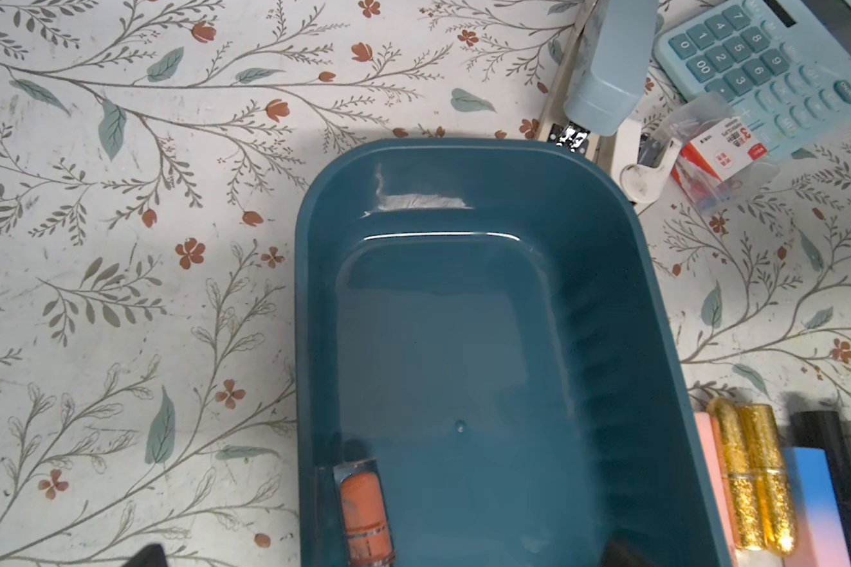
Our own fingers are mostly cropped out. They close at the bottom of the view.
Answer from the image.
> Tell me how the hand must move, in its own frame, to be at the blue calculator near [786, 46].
11.9in to the right, 4.4in up, 12.1in forward
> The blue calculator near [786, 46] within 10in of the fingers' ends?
no
